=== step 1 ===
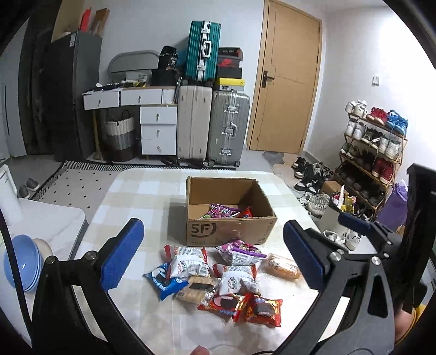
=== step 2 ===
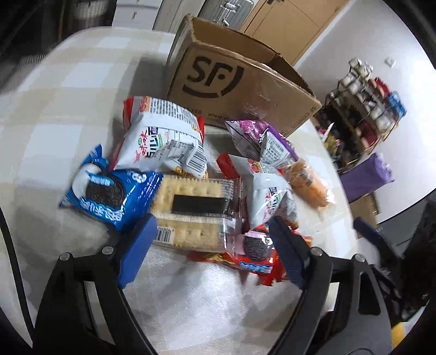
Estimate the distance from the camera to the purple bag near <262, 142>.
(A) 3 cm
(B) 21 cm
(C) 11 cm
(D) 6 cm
(B)
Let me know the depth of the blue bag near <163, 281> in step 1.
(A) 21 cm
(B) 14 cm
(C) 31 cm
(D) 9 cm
(C)
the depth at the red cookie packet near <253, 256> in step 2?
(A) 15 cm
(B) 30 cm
(A)
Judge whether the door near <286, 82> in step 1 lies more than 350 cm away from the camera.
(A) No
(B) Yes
(A)
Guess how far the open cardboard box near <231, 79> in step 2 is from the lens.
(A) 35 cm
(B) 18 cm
(B)
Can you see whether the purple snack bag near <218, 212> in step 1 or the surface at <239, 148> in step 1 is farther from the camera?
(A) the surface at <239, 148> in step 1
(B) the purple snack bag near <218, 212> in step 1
(A)
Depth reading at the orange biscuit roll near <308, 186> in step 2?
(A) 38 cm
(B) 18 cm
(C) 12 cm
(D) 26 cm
(D)
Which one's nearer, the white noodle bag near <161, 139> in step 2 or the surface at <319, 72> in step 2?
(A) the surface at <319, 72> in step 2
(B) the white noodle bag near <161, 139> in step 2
(B)
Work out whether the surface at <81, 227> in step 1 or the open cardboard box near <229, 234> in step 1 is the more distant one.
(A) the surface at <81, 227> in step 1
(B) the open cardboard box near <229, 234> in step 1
(A)
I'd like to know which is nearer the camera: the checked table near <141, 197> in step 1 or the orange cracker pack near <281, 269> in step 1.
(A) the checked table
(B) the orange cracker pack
(B)
